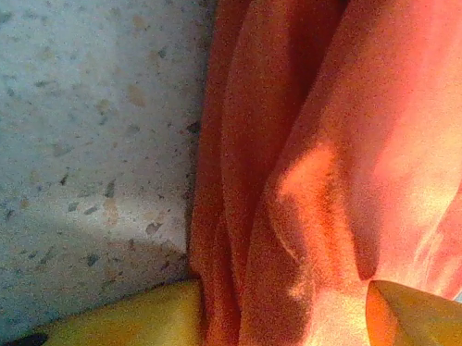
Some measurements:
How far into the scene is the orange cloth seen at (388, 89), counting from the camera? Answer in a sentence.

The estimated depth of the orange cloth seen at (388, 89) from the camera is 8.5 cm.

which way to nudge the arm for the orange cloth seen at (388, 89), left or right
Answer in a sentence.

With the gripper as reference, the orange cloth seen at (388, 89) sits to the right.

How far is the orange cloth seen at (388, 89) displaced vertically from the end effector's aim, in the end effector frame? Answer in a sentence.

Measured in the wrist cam image, the orange cloth seen at (388, 89)'s vertical distance from the end effector's aim line is 5.1 cm up.

